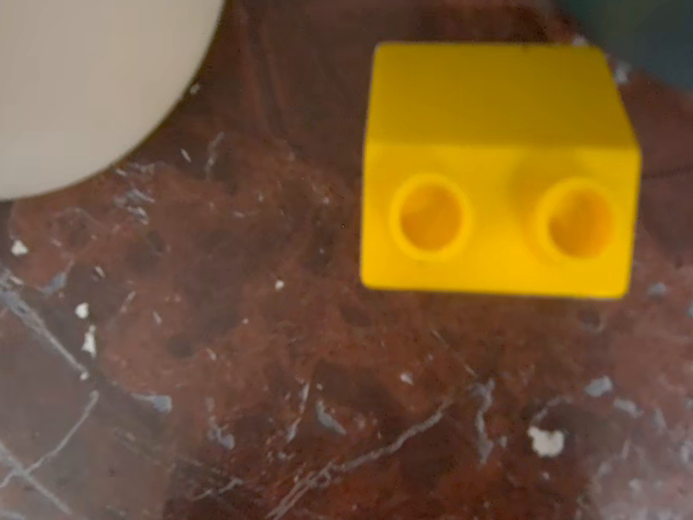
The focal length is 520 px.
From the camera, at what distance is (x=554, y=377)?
89mm

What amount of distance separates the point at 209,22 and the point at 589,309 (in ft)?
0.243

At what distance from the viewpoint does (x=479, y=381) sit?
9.1 cm

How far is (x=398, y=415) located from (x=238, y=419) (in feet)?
0.098

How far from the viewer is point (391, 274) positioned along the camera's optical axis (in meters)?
0.063

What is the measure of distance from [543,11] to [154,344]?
0.280 feet

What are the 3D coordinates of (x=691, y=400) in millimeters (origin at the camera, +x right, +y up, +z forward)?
(60, -23, 87)

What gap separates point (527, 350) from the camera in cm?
9.0

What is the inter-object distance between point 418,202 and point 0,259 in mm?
82

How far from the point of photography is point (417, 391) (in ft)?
0.301

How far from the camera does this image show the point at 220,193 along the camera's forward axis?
0.094m

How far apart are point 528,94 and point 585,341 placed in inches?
1.68

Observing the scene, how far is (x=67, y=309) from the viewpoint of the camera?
98 mm

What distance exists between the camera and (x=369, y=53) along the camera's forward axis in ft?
0.299

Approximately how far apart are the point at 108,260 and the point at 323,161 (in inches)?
1.68

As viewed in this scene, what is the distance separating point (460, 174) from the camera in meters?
0.062

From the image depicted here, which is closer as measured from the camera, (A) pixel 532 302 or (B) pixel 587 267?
(B) pixel 587 267

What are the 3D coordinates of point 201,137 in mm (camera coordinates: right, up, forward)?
(-25, 19, 94)

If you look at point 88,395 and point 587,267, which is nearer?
point 587,267

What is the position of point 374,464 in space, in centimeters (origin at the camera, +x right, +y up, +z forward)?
(0.5, -3.6, 9.3)
